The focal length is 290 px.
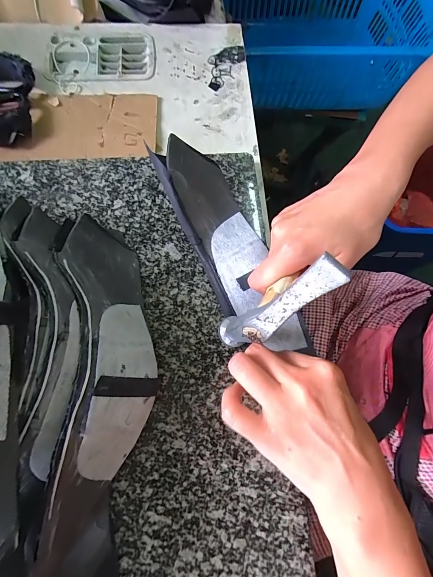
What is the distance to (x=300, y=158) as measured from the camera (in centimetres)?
111.4

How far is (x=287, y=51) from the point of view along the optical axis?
0.570 meters

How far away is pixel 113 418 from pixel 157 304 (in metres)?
0.115

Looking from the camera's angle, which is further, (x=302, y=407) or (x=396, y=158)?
(x=396, y=158)

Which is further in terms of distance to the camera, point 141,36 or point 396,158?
point 141,36

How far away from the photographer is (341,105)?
0.735 metres

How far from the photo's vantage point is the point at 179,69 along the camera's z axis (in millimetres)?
400

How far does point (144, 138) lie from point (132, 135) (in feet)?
0.052

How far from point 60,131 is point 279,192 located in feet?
3.411

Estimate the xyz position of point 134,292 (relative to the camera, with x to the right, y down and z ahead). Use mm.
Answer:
(-83, 4, 293)

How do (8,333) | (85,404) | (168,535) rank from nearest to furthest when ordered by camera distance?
(8,333) → (85,404) → (168,535)

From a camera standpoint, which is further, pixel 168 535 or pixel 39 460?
pixel 168 535

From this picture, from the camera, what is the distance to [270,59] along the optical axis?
1.935 feet

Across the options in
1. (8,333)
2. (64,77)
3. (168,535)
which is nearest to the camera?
(8,333)

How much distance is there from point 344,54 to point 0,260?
71.6 cm

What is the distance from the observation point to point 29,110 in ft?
1.189

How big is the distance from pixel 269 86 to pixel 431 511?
2.650 ft

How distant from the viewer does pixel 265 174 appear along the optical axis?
1268mm

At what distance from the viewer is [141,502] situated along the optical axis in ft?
0.821

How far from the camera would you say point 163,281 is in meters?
0.303

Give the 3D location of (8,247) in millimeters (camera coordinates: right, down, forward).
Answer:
(-164, -32, 228)

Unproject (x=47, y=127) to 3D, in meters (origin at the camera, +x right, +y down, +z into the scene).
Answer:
(-0.213, -0.204, 0.365)

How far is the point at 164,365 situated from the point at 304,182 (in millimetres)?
1189
